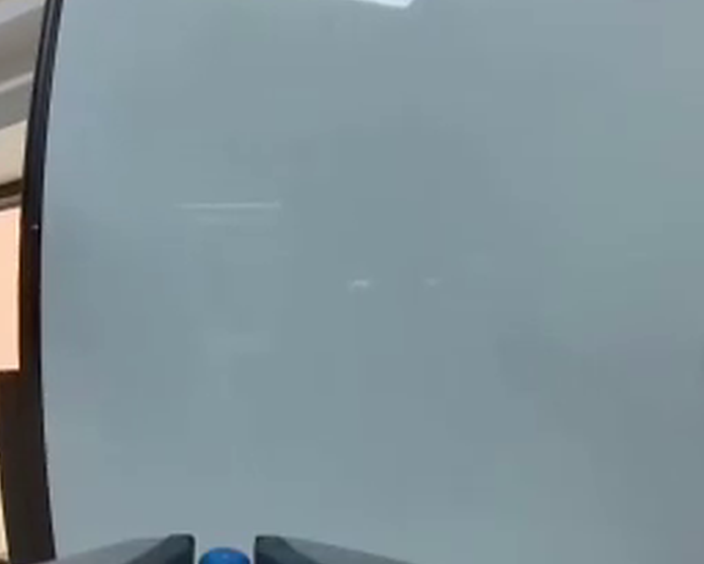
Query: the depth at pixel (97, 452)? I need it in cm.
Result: Maybe 25.3 cm.
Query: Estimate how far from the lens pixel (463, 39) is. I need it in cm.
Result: 39.3 cm from the camera.
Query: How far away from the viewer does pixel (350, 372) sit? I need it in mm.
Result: 309 mm or so.
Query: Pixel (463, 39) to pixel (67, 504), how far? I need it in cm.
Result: It comes to 54.1 cm.
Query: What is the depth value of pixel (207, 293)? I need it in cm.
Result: Looks like 29.5 cm.
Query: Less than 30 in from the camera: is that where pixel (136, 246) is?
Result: Yes.
